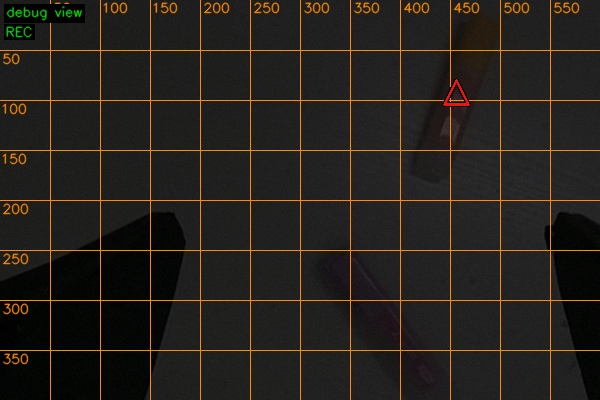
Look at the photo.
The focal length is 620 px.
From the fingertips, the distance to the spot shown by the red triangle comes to 27.1 centimeters.
